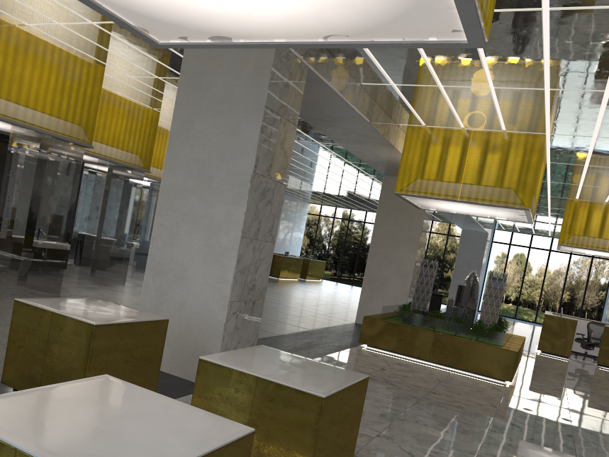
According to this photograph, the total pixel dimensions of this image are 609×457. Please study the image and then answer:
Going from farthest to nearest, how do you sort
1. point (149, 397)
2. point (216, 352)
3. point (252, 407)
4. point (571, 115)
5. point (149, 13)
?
1. point (571, 115)
2. point (216, 352)
3. point (252, 407)
4. point (149, 13)
5. point (149, 397)

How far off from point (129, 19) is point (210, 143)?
13.6 ft

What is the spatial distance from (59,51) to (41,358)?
8.95 metres

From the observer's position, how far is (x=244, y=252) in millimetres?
9386

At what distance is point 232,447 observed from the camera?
368 cm

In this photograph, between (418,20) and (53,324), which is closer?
(418,20)

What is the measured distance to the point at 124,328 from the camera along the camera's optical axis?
6.79 meters

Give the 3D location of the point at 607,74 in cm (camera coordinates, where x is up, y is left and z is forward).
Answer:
(239, -463, 1085)

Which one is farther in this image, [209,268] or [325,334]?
[325,334]

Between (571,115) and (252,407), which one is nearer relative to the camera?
(252,407)

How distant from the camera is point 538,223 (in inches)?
1453

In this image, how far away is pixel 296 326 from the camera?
18267 mm

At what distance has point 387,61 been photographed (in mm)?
11509

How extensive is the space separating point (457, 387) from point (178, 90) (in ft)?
28.7

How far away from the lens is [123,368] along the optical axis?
6898 millimetres

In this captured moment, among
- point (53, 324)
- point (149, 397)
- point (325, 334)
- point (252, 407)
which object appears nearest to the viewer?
point (149, 397)

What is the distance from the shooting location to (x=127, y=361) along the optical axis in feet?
22.8

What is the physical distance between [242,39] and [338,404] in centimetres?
349

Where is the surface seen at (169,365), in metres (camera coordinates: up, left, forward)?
(-2.19, 2.13, 9.39)

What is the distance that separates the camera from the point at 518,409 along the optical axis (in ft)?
42.4

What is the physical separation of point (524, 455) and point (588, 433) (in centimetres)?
319

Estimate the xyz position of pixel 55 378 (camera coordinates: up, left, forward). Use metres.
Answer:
(-1.71, 2.79, 6.40)

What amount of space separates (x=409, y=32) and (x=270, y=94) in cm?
459
